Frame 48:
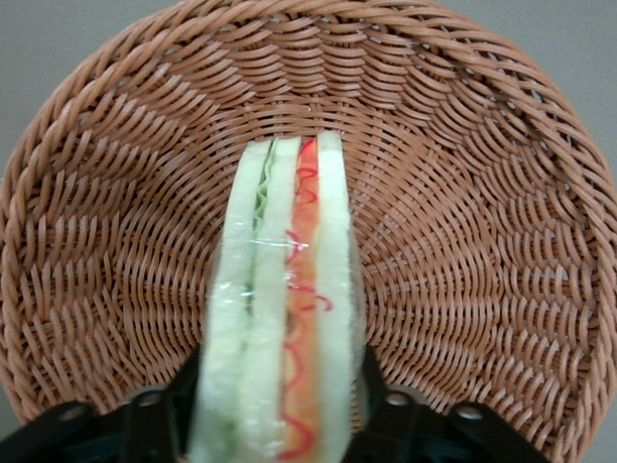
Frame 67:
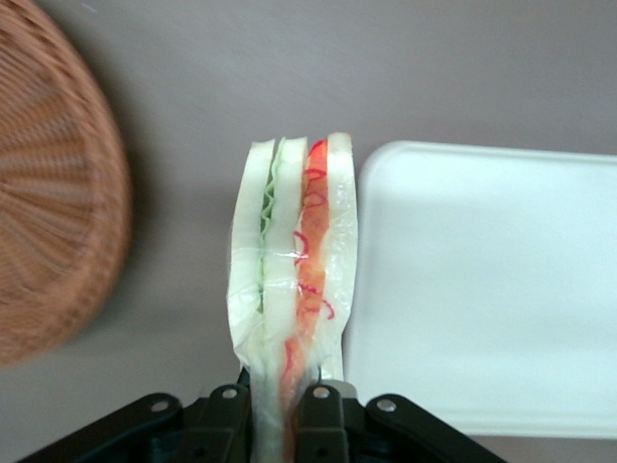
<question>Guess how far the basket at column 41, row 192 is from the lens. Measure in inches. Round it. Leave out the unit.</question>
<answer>12</answer>
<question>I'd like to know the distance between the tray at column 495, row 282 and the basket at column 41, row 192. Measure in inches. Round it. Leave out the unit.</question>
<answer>15</answer>
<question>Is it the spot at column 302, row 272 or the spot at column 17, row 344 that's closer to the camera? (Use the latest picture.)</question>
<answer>spot at column 302, row 272</answer>
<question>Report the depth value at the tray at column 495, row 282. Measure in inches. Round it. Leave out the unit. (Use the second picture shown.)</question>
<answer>13</answer>
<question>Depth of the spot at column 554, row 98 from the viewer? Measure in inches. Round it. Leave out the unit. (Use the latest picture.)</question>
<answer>12</answer>
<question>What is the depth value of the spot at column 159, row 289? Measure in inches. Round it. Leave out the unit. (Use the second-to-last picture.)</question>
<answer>9</answer>
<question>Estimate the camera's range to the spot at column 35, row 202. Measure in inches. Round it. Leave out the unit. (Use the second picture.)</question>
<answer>12</answer>
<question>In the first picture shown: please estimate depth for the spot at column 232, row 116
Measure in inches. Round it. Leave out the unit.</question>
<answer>8</answer>
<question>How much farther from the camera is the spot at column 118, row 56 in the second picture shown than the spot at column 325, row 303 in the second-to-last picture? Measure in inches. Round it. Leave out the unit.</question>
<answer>6</answer>
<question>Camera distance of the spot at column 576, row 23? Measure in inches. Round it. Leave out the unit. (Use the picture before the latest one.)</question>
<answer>8</answer>
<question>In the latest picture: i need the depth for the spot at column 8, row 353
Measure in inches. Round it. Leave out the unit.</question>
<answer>11</answer>
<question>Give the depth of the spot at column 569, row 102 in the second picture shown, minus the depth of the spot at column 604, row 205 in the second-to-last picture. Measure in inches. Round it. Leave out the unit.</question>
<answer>5</answer>
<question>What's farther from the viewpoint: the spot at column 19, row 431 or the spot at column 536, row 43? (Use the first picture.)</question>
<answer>spot at column 536, row 43</answer>
